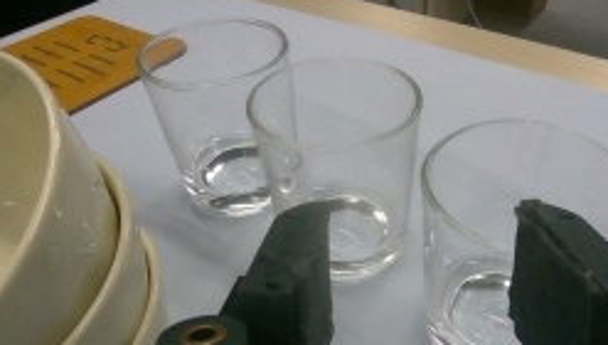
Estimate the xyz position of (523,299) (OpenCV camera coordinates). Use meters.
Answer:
(0.039, 0.023, 0.090)

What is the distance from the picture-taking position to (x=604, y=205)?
180 mm

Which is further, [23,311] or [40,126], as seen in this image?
[40,126]

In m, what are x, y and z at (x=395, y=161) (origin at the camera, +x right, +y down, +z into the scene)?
(0.037, -0.004, 0.214)

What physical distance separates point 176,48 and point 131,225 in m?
0.152

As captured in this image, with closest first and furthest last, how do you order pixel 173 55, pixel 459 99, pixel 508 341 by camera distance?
pixel 508 341, pixel 173 55, pixel 459 99

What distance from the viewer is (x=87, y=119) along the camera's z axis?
398 mm

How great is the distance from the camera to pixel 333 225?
230mm

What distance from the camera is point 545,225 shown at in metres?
0.085

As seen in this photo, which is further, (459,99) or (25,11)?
(25,11)

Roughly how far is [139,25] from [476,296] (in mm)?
440

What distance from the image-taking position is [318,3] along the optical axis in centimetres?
58.5

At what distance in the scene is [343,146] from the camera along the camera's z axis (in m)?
0.199

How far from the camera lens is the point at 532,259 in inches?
3.39

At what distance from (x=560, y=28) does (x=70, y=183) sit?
84.75 inches

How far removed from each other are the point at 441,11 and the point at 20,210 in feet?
6.145

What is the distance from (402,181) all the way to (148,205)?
6.26 inches

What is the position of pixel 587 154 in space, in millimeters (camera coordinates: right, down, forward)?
(106, -7, 189)

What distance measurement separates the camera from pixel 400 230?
0.247 m

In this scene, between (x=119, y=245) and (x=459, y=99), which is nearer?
(x=119, y=245)

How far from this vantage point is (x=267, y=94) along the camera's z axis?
243 millimetres

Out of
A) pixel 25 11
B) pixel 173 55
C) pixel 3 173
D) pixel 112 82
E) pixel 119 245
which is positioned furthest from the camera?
pixel 25 11

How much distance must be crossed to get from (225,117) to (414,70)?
20.4 centimetres
